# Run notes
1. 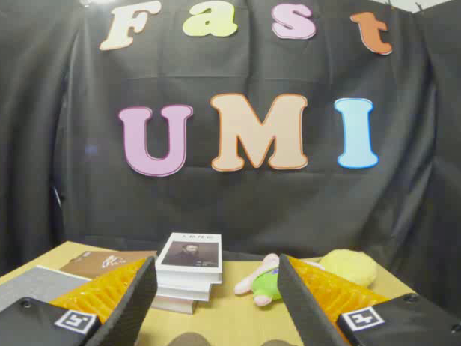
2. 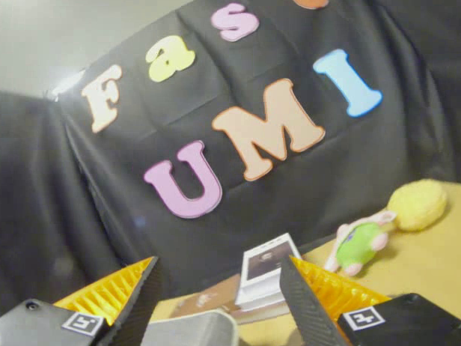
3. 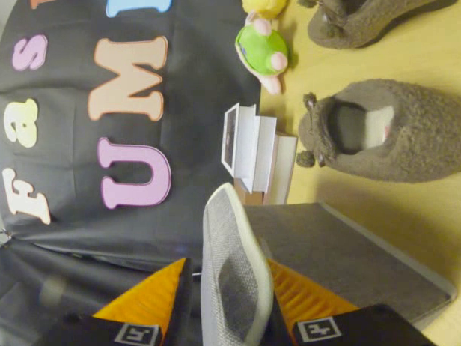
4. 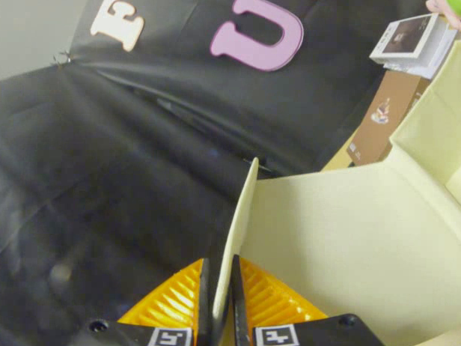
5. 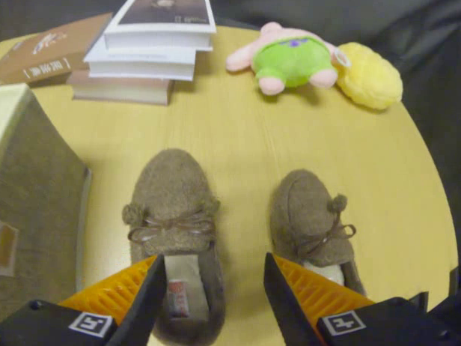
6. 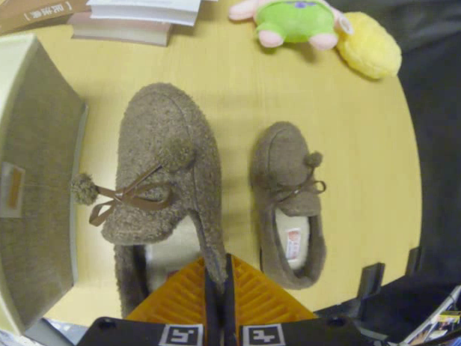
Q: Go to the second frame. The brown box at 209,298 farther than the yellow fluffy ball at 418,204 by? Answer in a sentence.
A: The brown box at 209,298 sits deeper in the scene than the yellow fluffy ball at 418,204, by 14.4 centimetres.
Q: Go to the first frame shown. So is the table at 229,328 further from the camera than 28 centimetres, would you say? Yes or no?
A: Yes.
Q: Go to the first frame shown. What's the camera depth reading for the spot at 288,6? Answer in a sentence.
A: The spot at 288,6 has a depth from the camera of 82.3 centimetres.
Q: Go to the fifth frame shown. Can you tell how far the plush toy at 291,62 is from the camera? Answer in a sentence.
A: The depth of the plush toy at 291,62 is 34.2 centimetres.
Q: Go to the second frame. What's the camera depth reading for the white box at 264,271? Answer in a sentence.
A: From the lens, the white box at 264,271 is about 56.1 centimetres away.
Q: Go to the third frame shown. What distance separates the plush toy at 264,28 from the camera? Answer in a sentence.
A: In camera coordinates, the plush toy at 264,28 has a depth of 40.5 centimetres.
